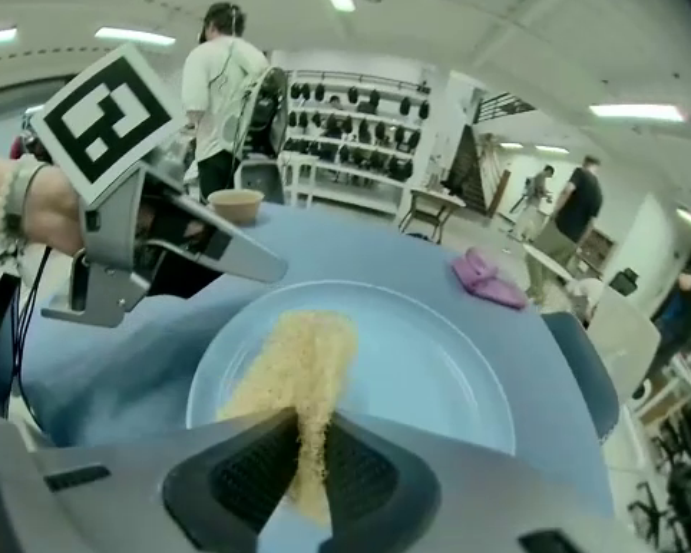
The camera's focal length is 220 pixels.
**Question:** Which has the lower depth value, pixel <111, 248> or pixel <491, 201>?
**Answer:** pixel <111, 248>

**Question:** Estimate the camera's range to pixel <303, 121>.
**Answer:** approx. 292.5 centimeters

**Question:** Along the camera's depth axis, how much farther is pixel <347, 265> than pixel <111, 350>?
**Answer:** approx. 22.5 centimeters

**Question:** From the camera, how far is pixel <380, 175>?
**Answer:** approx. 315.6 centimeters

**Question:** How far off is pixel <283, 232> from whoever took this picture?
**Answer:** approx. 41.1 centimeters

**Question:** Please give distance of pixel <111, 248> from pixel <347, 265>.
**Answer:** approx. 30.4 centimeters

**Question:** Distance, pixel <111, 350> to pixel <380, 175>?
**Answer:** approx. 349.4 centimeters

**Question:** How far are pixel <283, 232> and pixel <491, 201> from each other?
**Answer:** approx. 567.0 centimeters

